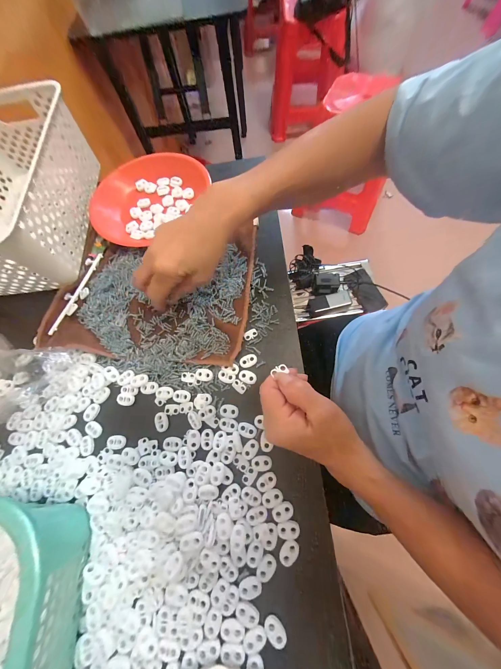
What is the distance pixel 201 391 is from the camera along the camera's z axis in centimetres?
29.0

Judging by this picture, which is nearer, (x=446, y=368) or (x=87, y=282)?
(x=446, y=368)

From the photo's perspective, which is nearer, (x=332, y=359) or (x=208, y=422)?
(x=208, y=422)

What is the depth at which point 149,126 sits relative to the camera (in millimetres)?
954

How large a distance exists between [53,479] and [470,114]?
531 mm

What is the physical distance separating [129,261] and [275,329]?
0.244 m

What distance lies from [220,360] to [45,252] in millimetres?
273

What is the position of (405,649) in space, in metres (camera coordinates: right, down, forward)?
(0.353, 0.716, 0.523)

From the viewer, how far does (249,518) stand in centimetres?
23.8

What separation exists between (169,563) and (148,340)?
0.788ft

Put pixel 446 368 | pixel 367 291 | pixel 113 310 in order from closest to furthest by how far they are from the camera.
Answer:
pixel 446 368
pixel 113 310
pixel 367 291

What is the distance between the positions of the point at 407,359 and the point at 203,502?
27.1cm

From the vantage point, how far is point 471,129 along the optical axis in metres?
0.180

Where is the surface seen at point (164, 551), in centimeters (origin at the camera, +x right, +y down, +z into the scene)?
(-8.6, 21.7, 23.0)

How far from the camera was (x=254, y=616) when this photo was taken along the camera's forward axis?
21.6cm

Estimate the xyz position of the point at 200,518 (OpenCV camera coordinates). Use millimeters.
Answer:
(-51, 190, 238)

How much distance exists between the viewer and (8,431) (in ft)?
0.965

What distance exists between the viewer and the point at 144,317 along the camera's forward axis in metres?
0.328

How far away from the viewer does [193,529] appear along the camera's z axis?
0.761ft

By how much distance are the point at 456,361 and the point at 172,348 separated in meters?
0.299

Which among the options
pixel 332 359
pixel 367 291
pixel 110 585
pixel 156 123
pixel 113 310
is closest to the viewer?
pixel 110 585

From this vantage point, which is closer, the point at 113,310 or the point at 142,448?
the point at 142,448

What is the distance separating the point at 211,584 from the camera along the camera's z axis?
22.4 centimetres
